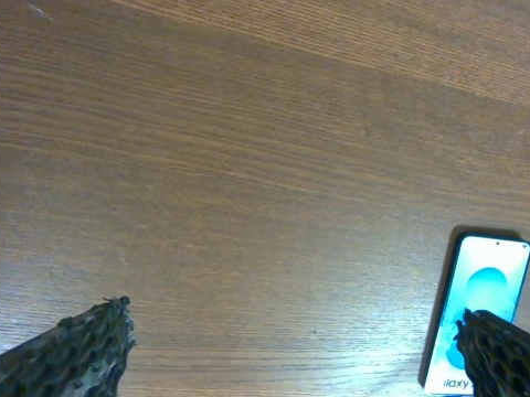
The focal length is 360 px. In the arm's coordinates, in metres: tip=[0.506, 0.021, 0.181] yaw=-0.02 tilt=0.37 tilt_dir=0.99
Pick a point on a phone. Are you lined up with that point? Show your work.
Phone: at (491, 258)
Spot straight below the gripper: (251, 209)
Gap right in the image: about 0.213 m
Gap up in the image: about -0.050 m
Image right, in the arm's axes = (cos(yaw), sin(yaw)) = (cos(-0.02), sin(-0.02)) = (1.000, -0.020)
Image up, in the arm's axes = (-sin(yaw), cos(yaw)) = (0.020, 1.000)
Move = gap right * image right + gap up * image up = 0.213 * (1.000, -0.020) + (-0.050) * (0.020, 1.000) = (0.212, -0.054) m
Goal = tip + move = (0.506, 0.021) + (0.212, -0.054) = (0.718, -0.033) m
Distance to move = sqrt(0.212^2 + (-0.054)^2) = 0.219 m
Lined up (within 0.02 m)? 0.219 >= 0.02, so no
